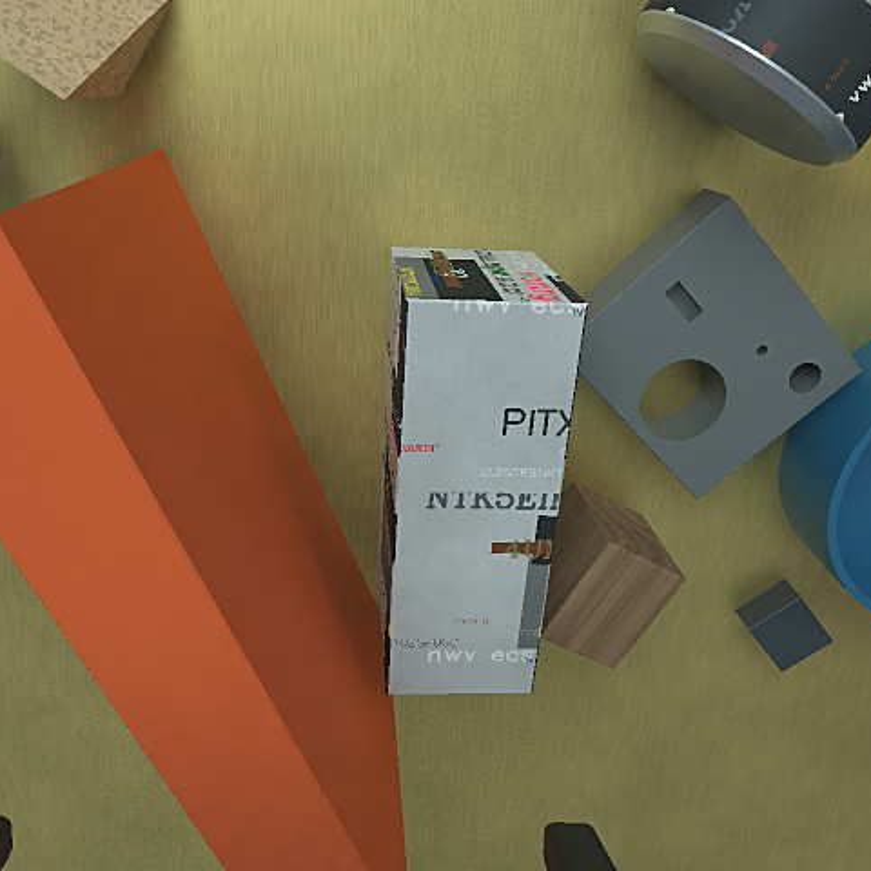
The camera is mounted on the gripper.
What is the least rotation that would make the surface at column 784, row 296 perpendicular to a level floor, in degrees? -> 90 degrees
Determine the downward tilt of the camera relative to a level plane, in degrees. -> 65 degrees
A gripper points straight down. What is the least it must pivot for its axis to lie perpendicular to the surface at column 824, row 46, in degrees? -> 7 degrees
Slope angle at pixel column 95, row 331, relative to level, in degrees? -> 90 degrees
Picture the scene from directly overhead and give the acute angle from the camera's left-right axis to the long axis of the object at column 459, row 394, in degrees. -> 86 degrees
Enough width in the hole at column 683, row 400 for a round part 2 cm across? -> yep
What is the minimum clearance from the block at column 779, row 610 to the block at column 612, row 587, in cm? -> 8 cm
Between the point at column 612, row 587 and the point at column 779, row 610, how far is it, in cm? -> 12 cm
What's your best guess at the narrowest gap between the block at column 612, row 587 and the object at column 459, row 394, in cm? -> 1 cm
